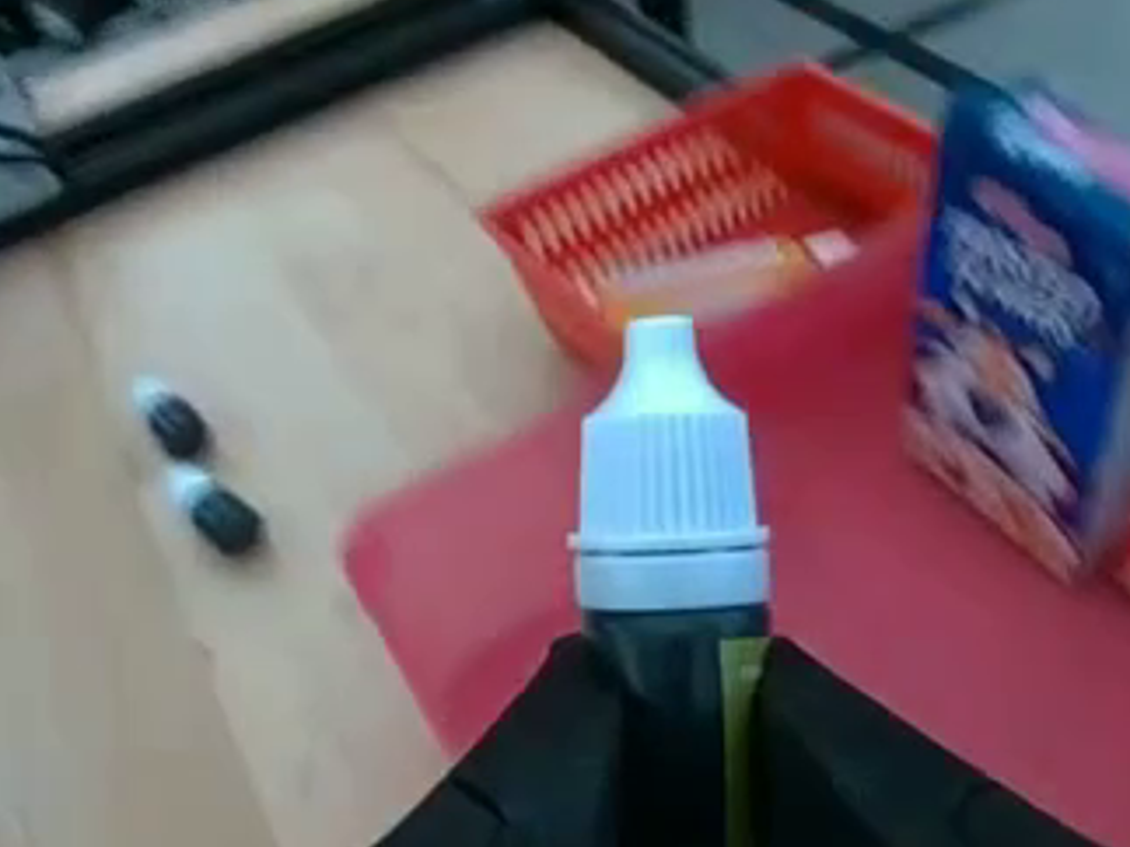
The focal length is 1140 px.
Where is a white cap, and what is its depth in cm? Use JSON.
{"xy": [666, 540], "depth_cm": 9.3}
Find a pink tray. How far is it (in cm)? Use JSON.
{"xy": [1030, 670], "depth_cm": 31.8}
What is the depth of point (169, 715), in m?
0.36
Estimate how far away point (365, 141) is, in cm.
57.8
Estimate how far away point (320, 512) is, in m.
0.41
